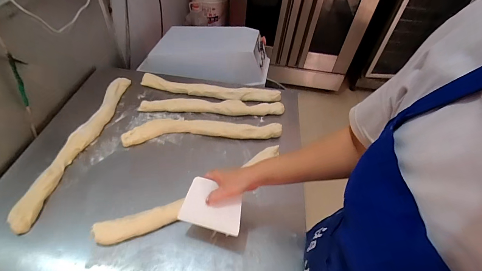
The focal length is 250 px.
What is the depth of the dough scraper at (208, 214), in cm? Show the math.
Edges: (181, 204), (240, 223)
Actual size ≈ 13.1 cm
Apparent size = sqrt((240 - 181)^2 + (223 - 204)^2) = 62 px
Distance from the camera = focal length * actual size / apparent size = 250 * 13.1 / 62 = 52.8 cm
